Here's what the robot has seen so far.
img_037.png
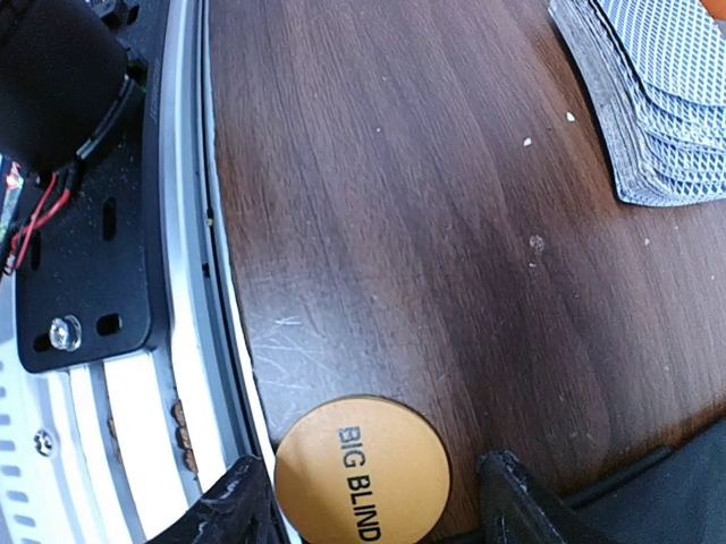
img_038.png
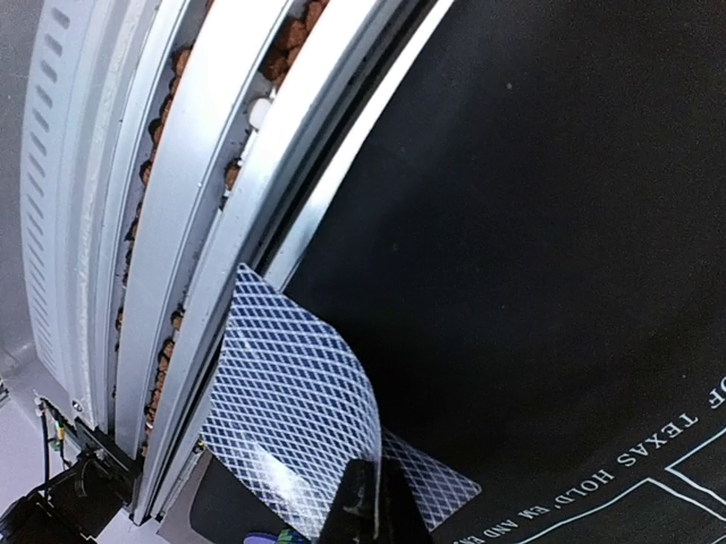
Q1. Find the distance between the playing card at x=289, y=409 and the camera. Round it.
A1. It's roughly 4 inches from the lens.

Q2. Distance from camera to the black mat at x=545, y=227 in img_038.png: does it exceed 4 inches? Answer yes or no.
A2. no

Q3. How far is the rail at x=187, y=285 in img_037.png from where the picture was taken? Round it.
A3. Roughly 4 inches.

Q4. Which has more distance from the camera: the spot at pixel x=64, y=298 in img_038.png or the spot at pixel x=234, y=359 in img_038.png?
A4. The spot at pixel x=64, y=298 in img_038.png lies farther out.

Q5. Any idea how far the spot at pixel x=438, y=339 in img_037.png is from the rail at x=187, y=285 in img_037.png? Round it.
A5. Roughly 3 inches in a straight line.

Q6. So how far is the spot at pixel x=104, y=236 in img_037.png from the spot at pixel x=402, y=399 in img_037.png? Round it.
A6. That's roughly 4 inches.

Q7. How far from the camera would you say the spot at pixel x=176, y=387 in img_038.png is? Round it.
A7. The spot at pixel x=176, y=387 in img_038.png sits about 6 inches away.

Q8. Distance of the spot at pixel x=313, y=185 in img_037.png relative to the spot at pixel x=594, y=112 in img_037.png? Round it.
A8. Approximately 4 inches.

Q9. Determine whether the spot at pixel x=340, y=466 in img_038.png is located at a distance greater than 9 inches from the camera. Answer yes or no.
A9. no

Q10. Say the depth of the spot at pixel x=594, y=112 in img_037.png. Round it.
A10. 5 inches, roughly.

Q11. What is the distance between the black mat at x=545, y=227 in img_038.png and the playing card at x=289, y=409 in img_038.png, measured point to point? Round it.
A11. Roughly 3 inches.

